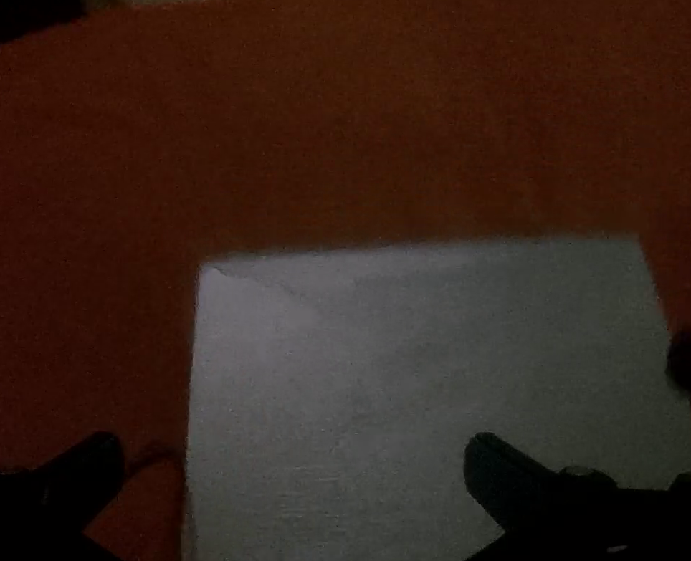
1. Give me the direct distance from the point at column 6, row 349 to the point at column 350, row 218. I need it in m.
about 0.320m
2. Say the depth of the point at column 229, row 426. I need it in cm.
about 35.6cm
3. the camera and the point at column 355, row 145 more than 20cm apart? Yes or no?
yes
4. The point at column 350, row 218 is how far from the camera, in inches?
about 17.6in
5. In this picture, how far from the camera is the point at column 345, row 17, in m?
about 0.620m
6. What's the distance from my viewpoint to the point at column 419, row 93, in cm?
about 53.5cm
